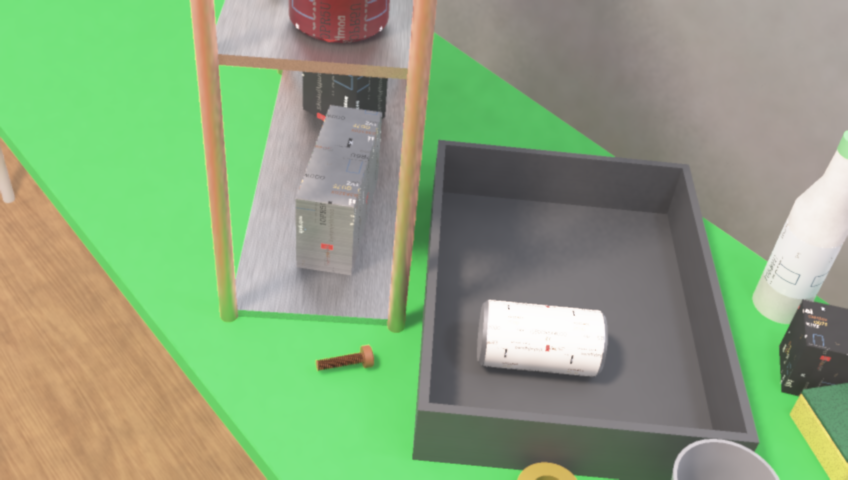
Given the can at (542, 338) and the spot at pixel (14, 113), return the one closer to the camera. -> The can at (542, 338).
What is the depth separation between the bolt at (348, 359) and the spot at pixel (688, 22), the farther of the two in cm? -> 41.9 centimetres.
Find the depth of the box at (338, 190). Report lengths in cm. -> 97.2 centimetres.
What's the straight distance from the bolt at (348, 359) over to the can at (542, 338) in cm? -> 19.2 centimetres.
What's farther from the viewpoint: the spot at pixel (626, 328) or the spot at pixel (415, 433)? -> The spot at pixel (626, 328).
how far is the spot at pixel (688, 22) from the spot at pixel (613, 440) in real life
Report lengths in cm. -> 74.5 centimetres.
